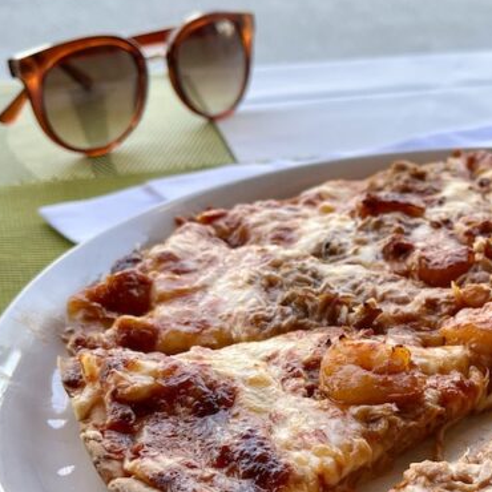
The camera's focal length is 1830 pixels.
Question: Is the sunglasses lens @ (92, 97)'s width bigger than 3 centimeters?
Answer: yes

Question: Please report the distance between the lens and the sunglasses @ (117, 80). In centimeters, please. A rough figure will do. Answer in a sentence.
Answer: Its depth is about 80 centimeters.

